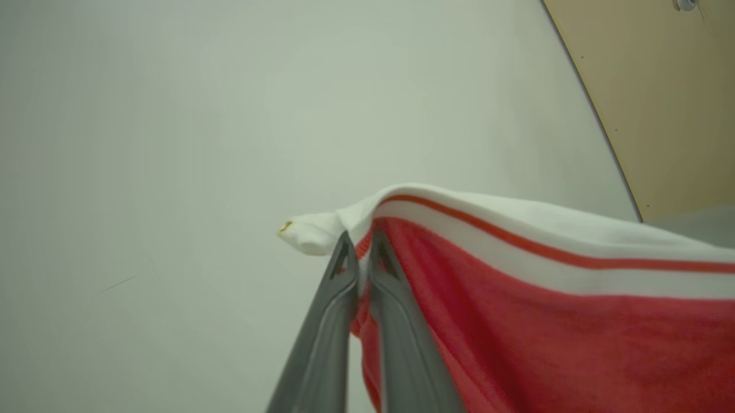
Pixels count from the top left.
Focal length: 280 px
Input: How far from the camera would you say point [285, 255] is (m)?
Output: 0.727 m
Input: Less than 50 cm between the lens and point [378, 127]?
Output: no
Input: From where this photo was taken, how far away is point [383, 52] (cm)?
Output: 91.7 cm
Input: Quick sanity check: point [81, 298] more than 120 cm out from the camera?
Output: no
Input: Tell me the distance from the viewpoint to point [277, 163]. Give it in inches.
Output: 30.4 in
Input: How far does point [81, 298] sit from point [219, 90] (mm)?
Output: 586 mm
